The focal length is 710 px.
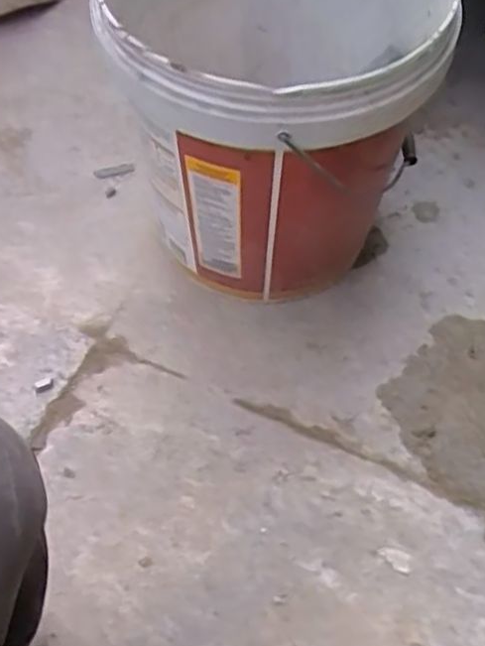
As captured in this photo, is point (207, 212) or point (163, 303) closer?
point (207, 212)

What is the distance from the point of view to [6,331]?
0.790m

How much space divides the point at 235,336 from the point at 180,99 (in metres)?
0.317

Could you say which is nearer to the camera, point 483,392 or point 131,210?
point 483,392

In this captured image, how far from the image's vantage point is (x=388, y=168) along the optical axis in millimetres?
706

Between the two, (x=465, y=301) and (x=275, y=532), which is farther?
(x=465, y=301)

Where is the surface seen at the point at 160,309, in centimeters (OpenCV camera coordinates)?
(-9.3, -1.6, 80.4)

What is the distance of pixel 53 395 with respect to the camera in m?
0.748

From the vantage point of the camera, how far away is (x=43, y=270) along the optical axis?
82.6 centimetres

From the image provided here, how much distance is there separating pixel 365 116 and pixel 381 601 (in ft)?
1.387

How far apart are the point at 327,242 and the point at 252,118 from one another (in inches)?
9.46

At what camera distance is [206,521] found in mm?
682

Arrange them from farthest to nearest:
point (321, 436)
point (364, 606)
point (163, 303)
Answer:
point (163, 303) > point (321, 436) > point (364, 606)

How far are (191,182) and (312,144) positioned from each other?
129 mm

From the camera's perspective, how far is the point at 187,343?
78.7 centimetres

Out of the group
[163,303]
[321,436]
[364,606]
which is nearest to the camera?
[364,606]

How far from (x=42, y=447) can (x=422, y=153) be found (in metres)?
0.596

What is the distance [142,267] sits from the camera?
822 mm

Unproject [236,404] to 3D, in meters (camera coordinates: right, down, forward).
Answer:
(-0.006, 0.085, 0.746)

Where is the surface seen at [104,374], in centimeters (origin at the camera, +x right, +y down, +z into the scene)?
(-14.6, 5.5, 75.8)

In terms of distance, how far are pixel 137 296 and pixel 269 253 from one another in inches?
6.86

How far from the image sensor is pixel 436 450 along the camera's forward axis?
2.371 ft

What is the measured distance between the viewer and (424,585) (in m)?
0.652
